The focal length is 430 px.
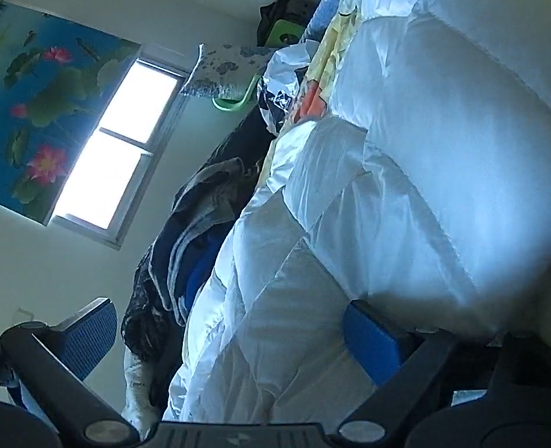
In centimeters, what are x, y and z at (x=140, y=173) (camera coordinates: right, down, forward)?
(-71.6, -26.4, 221.5)

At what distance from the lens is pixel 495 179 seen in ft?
0.288

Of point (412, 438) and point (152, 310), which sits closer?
point (412, 438)

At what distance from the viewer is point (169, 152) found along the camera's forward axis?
7.464 feet

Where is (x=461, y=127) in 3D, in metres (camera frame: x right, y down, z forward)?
(0.045, -0.023, 0.096)

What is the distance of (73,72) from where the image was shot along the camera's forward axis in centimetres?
221.7

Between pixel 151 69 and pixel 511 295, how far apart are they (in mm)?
2622

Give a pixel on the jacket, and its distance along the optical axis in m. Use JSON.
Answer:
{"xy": [445, 162], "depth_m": 0.101}

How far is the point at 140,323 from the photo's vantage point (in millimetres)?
973

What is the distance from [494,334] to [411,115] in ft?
0.199

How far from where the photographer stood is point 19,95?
208.5 centimetres

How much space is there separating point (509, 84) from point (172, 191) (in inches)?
87.84

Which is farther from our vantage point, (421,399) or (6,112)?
(6,112)

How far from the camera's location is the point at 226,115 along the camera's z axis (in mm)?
2339

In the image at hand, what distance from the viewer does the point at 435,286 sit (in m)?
0.102

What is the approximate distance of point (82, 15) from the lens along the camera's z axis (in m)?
2.323

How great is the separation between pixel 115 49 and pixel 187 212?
6.835 feet
